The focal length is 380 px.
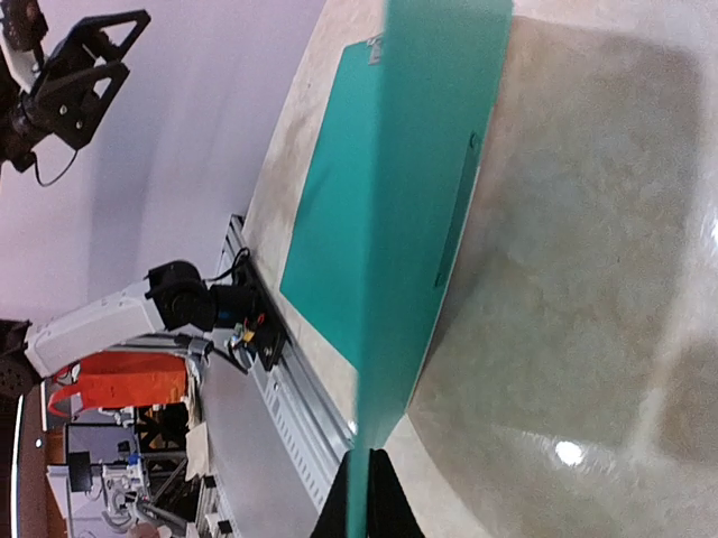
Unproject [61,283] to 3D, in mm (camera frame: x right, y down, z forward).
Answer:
(-534, 27, 537)

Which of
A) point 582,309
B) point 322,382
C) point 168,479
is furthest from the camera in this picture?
point 168,479

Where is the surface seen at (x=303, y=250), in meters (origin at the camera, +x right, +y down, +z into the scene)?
(-0.066, -0.020, 0.435)

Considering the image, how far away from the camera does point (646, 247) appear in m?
0.158

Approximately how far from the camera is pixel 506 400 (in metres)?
0.217

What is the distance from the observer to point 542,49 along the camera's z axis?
20.9cm

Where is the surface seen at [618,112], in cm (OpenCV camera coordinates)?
(14.6, -8.8, 17.0)

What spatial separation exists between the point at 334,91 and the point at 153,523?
4.861ft

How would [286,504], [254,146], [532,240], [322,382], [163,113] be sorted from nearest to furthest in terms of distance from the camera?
[532,240] → [322,382] → [286,504] → [163,113] → [254,146]

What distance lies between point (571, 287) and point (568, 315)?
1.6 centimetres

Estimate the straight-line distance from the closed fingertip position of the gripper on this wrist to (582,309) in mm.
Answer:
154

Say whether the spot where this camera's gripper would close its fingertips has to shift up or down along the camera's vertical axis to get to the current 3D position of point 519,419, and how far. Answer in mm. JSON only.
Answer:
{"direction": "down", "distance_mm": 40}

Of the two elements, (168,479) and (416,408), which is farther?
(168,479)

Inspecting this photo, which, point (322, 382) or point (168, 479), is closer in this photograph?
point (322, 382)

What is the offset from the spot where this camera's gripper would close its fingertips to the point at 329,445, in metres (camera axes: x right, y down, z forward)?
(-0.034, 0.130, 0.271)

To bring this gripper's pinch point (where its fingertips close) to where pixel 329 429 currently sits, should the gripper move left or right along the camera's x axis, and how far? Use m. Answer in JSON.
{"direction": "left", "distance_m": 0.034}

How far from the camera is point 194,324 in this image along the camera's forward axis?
45.0cm

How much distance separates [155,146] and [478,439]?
23.18 inches

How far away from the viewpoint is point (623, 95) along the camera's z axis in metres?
0.167

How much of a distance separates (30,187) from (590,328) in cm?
70.8

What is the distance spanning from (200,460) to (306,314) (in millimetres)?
553

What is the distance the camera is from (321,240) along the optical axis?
0.406m

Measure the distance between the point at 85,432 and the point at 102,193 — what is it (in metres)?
3.694

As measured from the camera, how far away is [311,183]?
1.438 feet

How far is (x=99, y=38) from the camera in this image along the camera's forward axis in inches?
10.27

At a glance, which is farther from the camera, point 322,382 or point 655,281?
point 322,382

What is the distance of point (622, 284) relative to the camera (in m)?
0.168
